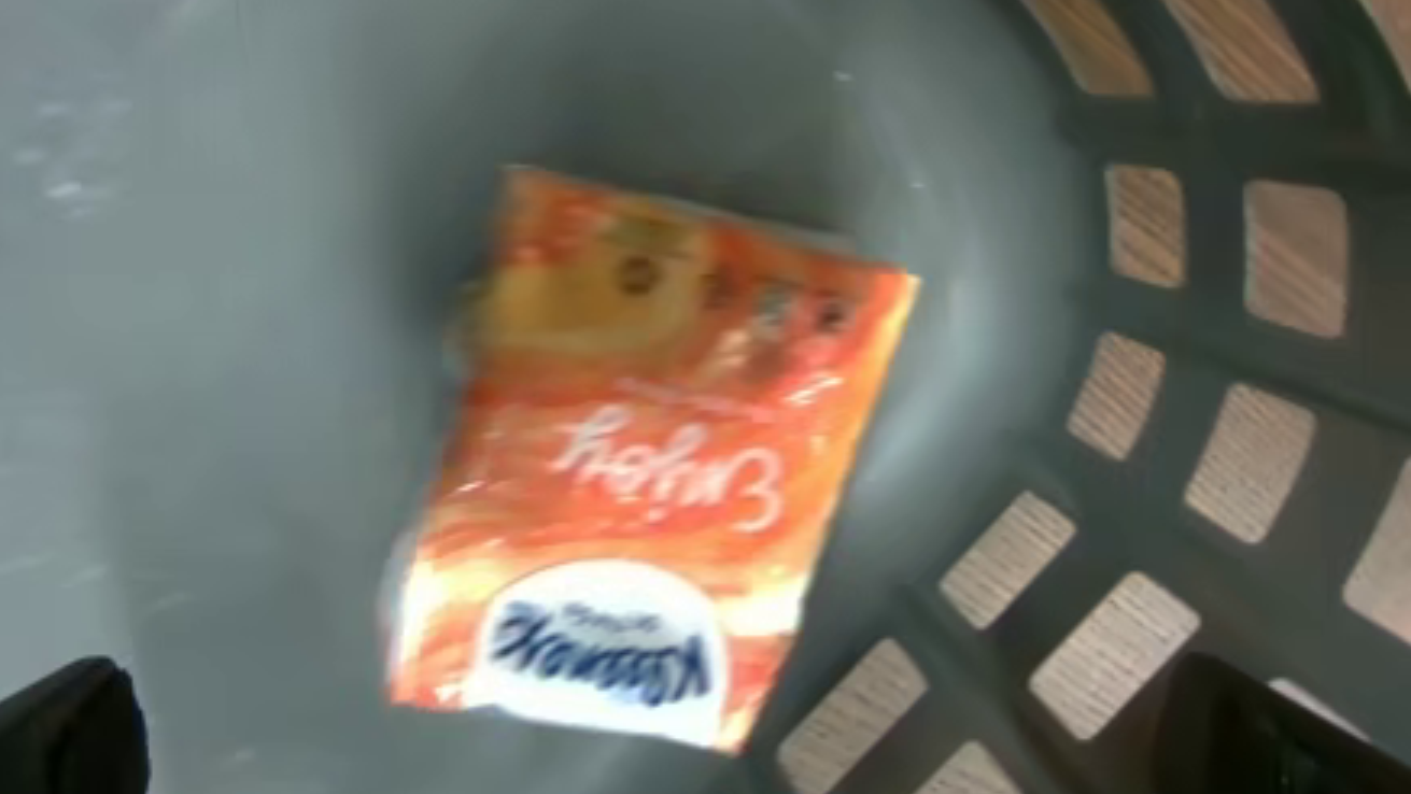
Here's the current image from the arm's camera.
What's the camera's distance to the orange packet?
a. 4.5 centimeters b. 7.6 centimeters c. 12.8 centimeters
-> c
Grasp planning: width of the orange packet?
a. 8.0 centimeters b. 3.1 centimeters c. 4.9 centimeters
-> c
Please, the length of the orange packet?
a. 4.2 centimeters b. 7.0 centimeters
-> b
